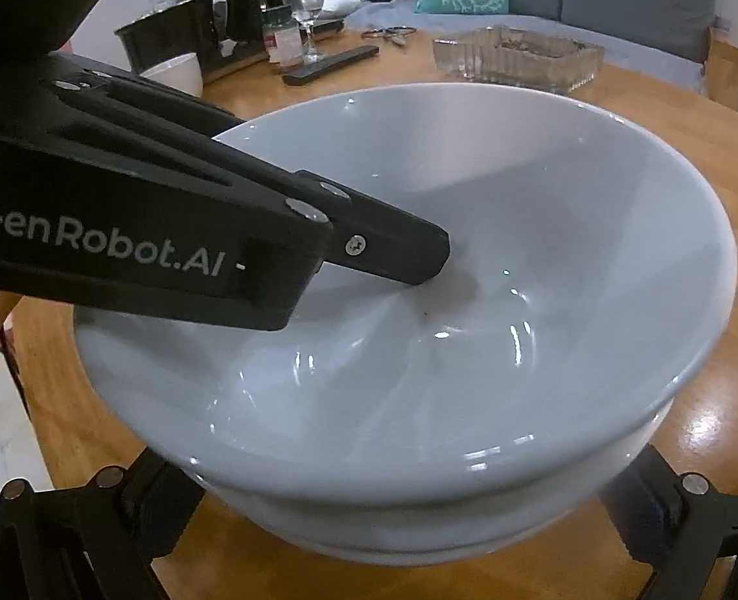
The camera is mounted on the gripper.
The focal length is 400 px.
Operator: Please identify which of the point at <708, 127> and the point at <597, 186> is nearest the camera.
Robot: the point at <597, 186>
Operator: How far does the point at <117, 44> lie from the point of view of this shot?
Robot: about 1141 mm
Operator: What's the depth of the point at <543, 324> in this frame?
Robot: about 111 mm
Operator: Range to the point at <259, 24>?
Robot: about 514 mm
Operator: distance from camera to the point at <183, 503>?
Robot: about 76 mm
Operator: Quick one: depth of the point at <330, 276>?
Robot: about 130 mm
